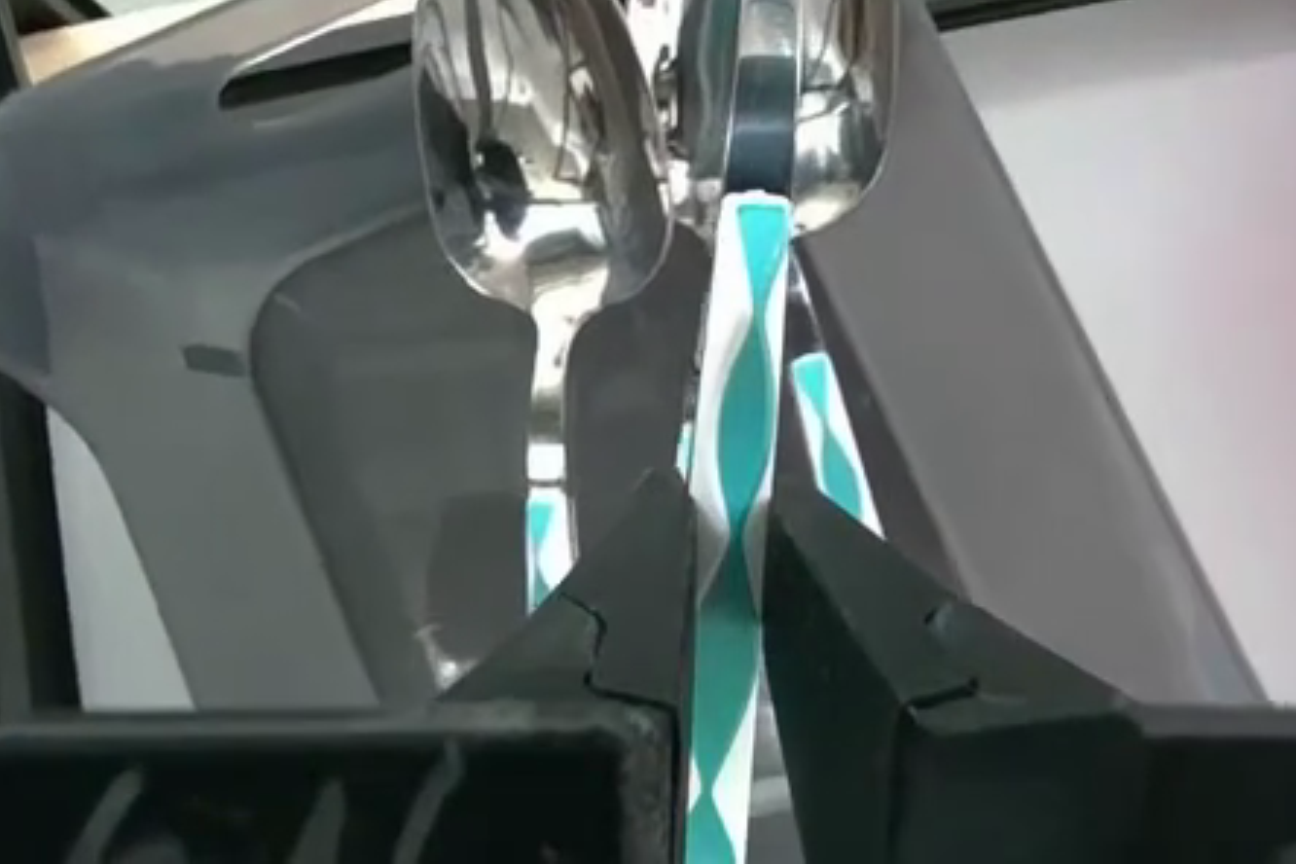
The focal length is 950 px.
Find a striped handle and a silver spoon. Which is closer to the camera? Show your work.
Striped handle: pixel (742, 325), depth ≈ 10.3 cm
Silver spoon: pixel (535, 115), depth ≈ 13.2 cm
Depths: 10.3 < 13.2
Closer: striped handle
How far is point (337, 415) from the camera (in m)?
0.200
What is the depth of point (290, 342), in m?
0.202
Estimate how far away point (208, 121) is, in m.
0.142
